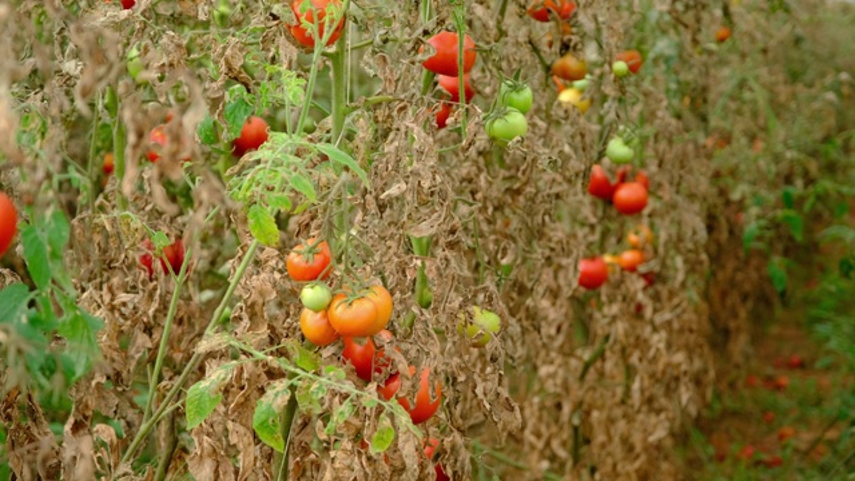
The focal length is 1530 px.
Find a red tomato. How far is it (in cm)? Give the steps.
Pixel: (421, 396)
Edges: (385, 382), (438, 406)
Size in pixels = √((438 − 385)² + (406 − 382)²) = 58 px
True size ≈ 6.6 cm
Depth = focal length × true size ÷ size in pixels = 1530 × 6.6 ÷ 58 = 174.1 cm
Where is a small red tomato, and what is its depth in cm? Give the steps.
Pixel: (449, 54)
Edges: (420, 52), (474, 51)
Size in pixels = √((474 − 420)² + (52 − 51)²) = 54 px
True size ≈ 6.6 cm
Depth = focal length × true size ÷ size in pixels = 1530 × 6.6 ÷ 54 = 187.0 cm
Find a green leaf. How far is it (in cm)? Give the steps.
Pixel: (271, 414)
Edges: (267, 444), (275, 381)
Size in pixels = √((275 − 267)² + (444 − 381)²) = 64 px
True size ≈ 6.5 cm
Depth = focal length × true size ÷ size in pixels = 1530 × 6.5 ÷ 64 = 155.4 cm
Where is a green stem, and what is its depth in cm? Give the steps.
Pixel: (194, 358)
Edges: (130, 460), (258, 243)
Size in pixels = √((258 − 130)² + (460 − 243)²) = 252 px
True size ≈ 29.5 cm
Depth = focal length × true size ÷ size in pixels = 1530 × 29.5 ÷ 252 = 179.1 cm
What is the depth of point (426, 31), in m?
1.80
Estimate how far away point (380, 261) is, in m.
1.69
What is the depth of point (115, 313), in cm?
192.8
